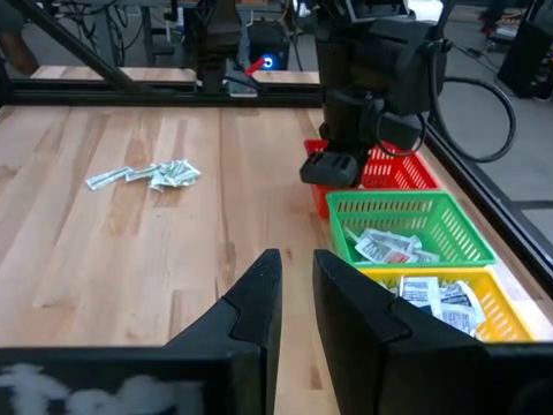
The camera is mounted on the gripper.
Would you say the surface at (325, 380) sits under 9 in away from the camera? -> Nope
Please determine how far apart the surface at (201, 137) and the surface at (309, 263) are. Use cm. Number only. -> 30.0
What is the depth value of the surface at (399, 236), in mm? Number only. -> 434
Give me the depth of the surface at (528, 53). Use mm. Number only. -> 3169
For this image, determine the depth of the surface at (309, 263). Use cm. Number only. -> 42.2
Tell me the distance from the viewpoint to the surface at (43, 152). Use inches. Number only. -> 21.2
